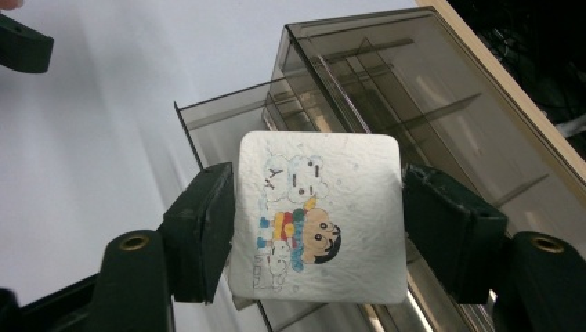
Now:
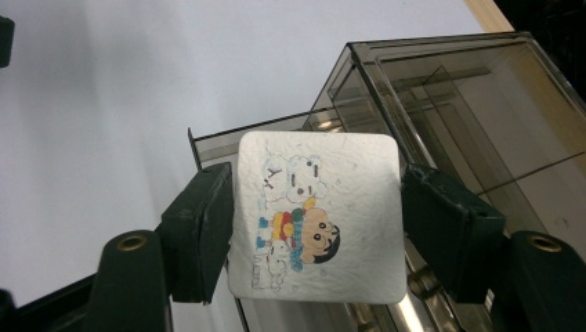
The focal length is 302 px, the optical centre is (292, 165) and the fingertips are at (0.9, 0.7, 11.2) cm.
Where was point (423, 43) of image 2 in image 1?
[344, 21]
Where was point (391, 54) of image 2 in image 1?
[320, 30]
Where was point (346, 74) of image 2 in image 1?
[287, 49]
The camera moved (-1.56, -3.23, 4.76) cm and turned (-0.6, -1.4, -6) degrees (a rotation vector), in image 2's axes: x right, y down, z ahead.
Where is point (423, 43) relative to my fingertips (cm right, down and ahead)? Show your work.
In image 1: (344, 21)
Lens distortion: small
Without the rotation = (344, 21) rotated by (0.6, 1.4, 6) degrees = (367, 23)
Parallax in x = 367 - 423 = -56 px
Pixels from centre = 367 - 292 = 75 px
Depth = (focal length * move right - pixels from centre * move ahead) / parallax = (302 * (-1.56) - 75 * 4.76) / (-56) = (-471.12 - 357) / (-56) = -828.12 / (-56) = 14.8 cm
Right of the camera = (x - centre x) * depth / focal length = (423 - 292) * 14.8 / 302 = 6.4 cm
Down from the camera = (y - centre y) * depth / focal length = (43 - 165) * 14.8 / 302 = -6.0 cm
Offset = (right, down, depth) - fingertips = (6.4, -6.0, 14.8) - (0.9, 0.7, 11.2) = (5.5, -6.7, 3.6) cm
Would closing now pinch that exact spot? no
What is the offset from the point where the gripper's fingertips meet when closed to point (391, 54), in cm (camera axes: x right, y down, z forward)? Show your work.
In image 1: (320, 30)
Lens distortion: small
Without the rotation = (320, 30) rotated by (0.6, 1.4, 6) degrees = (342, 30)
Parallax in x = 342 - 391 = -49 px
Pixels from centre = 342 - 292 = 50 px
Depth = (focal length * move right - pixels from centre * move ahead) / parallax = (302 * (-1.56) - 50 * 4.76) / (-49) = (-471.12 - 238) / (-49) = -709.12 / (-49) = 14.5 cm
Right of the camera = (x - centre x) * depth / focal length = (391 - 292) * 14.5 / 302 = 4.8 cm
Down from the camera = (y - centre y) * depth / focal length = (54 - 165) * 14.5 / 302 = -5.3 cm
Offset = (right, down, depth) - fingertips = (4.8, -5.3, 14.5) - (0.9, 0.7, 11.2) = (3.9, -6.0, 3.3) cm
Would closing now pinch that exact spot? no
